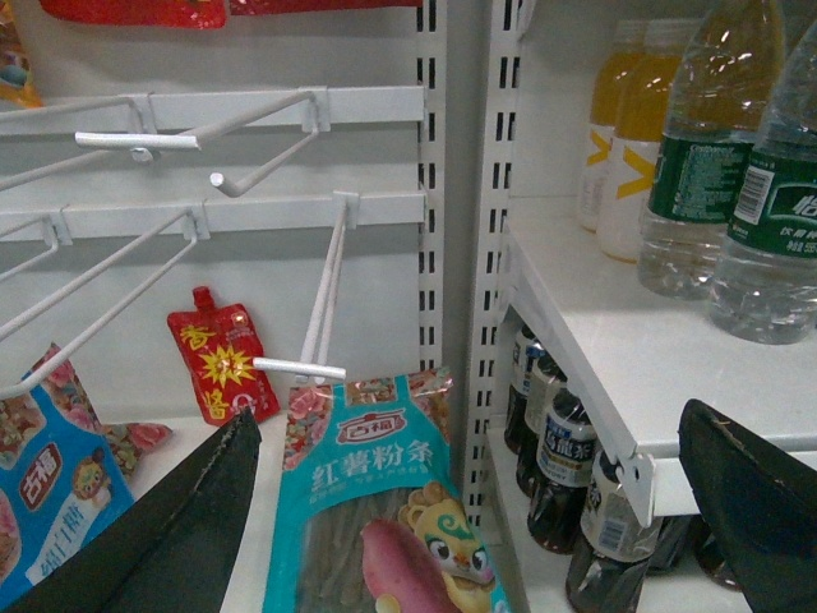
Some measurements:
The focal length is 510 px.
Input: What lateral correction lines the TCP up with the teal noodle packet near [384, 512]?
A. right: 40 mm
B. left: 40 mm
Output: B
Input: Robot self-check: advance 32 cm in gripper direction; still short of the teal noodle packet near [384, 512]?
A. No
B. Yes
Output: A
